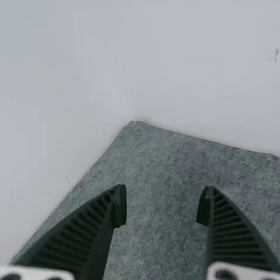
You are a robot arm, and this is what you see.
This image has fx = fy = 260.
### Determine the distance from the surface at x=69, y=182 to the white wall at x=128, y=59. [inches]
It's about 9.9 inches.

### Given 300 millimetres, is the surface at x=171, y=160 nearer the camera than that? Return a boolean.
false

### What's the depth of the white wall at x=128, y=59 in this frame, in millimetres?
Looks like 453 millimetres.

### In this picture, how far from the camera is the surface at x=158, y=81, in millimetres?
448 millimetres.

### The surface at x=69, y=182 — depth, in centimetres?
Looks like 50.0 centimetres.

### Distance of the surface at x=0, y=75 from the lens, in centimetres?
It's roughly 37.6 centimetres from the lens.

